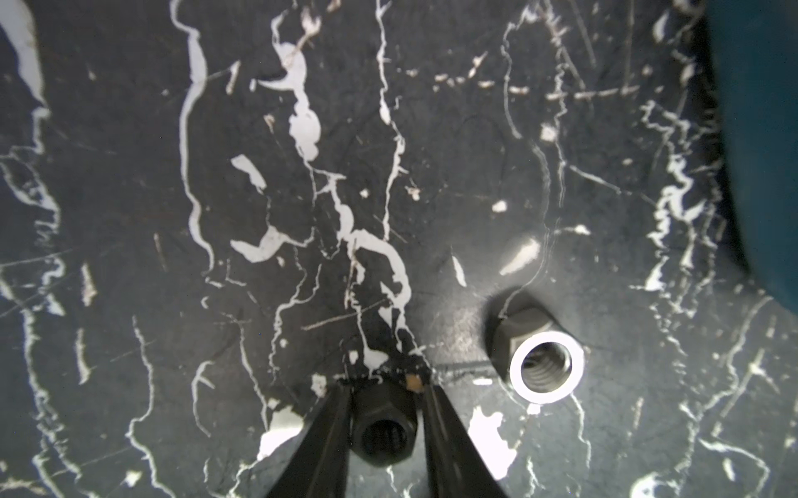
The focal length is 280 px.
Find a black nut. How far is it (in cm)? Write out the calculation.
Pixel: (383, 413)
Endpoints: (352, 422), (417, 426)
Apparent size = sqrt((417 - 352)^2 + (426 - 422)^2) = 65 px
Real size: about 2.0 cm
Distance = focal length * real size / apparent size = 280 * 2.0 / 65 = 8.6 cm
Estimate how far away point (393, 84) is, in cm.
7.5
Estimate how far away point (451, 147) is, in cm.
8.0
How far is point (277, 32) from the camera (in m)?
0.07
